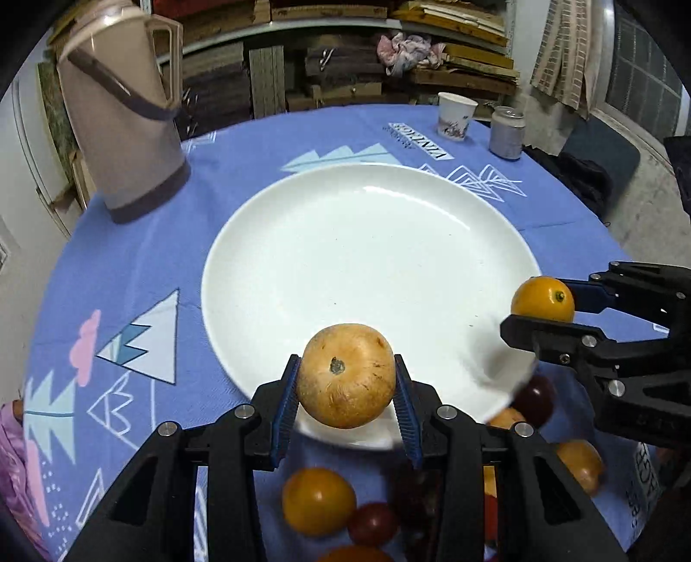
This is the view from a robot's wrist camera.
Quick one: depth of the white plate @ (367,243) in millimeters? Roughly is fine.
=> approximately 226 mm
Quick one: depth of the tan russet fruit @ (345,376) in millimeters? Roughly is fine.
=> approximately 94 mm
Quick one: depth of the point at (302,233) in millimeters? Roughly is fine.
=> approximately 230 mm
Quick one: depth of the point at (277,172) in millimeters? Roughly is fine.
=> approximately 320 mm
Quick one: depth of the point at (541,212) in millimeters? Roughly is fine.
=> approximately 279 mm
